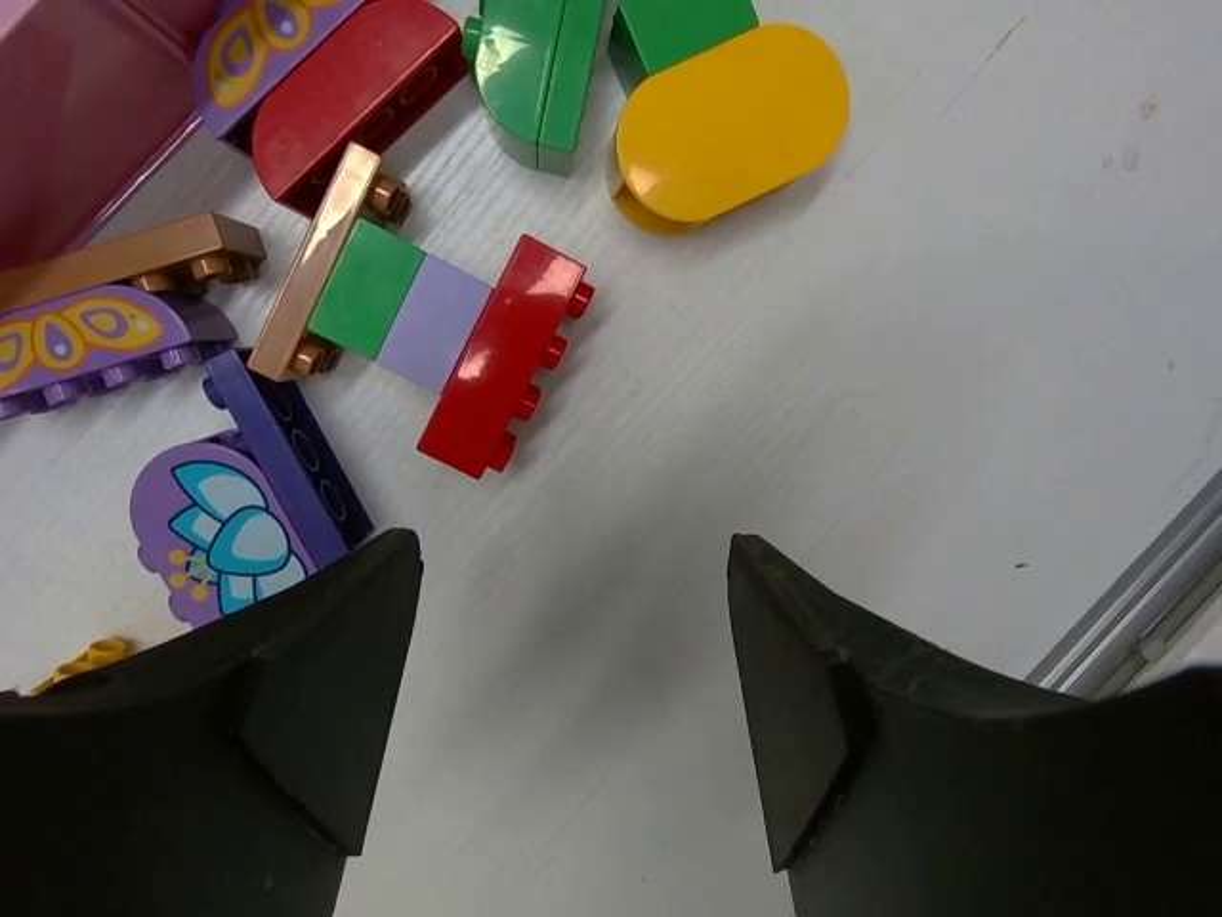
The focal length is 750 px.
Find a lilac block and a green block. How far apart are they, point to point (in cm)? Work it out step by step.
Lilac block: at (443, 306), depth ≈ 19.6 cm
Green block: at (375, 272), depth ≈ 19.2 cm
Offset in the image plane ≈ 1.9 cm
Depth offset = 19.6 − 19.2 = 0.4 cm
Straight-line distance = √(offset in the image plane² + depth offset²) = √(1.9² + 0.4²) = 1.9 cm
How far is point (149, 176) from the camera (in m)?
0.210
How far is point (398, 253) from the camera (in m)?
0.192
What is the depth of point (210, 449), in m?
0.195
